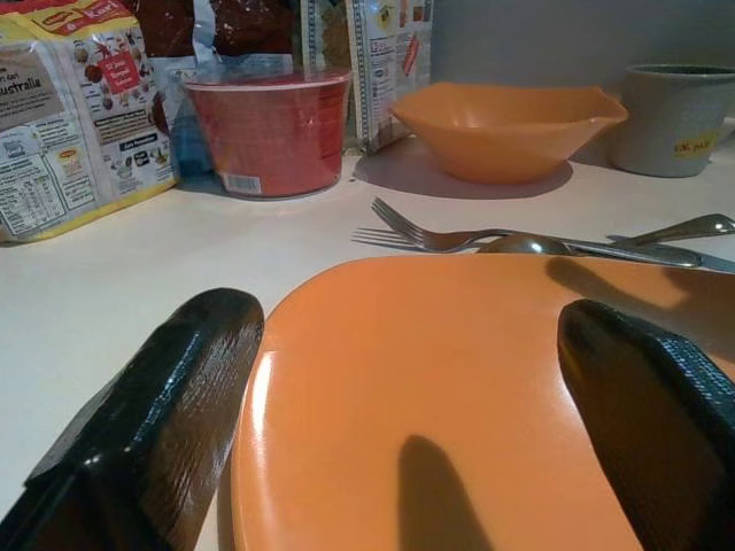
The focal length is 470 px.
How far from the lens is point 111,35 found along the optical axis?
0.313 meters

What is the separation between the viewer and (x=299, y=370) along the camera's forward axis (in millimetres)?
165

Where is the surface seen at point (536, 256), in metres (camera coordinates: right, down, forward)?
(0.084, -0.009, 0.239)

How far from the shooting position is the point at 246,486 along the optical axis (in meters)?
0.125

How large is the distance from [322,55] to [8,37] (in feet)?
0.788

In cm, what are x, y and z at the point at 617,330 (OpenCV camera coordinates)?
(4.3, 1.0, 8.1)

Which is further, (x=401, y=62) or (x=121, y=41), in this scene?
(x=401, y=62)

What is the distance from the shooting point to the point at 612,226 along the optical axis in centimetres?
30.8

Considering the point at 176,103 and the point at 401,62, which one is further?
the point at 401,62

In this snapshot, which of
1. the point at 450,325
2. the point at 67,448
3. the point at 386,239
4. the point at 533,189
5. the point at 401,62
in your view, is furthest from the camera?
the point at 401,62

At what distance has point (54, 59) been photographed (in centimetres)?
28.4

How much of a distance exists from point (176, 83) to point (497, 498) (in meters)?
0.377

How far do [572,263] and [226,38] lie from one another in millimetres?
330

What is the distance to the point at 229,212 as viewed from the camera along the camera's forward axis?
1.112 ft

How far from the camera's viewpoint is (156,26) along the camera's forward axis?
0.350 m

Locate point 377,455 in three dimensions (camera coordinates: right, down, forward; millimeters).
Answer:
(1, 54, 139)

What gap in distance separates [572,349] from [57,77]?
335mm

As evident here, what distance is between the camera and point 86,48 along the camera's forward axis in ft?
0.980

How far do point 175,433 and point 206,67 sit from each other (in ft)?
1.277

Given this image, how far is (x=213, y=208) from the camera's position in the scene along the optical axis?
0.346 metres

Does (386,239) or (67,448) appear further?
(386,239)

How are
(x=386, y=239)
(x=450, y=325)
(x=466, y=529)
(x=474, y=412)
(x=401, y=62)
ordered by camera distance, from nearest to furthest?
(x=466, y=529) → (x=474, y=412) → (x=450, y=325) → (x=386, y=239) → (x=401, y=62)

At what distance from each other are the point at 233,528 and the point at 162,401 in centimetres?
7.5
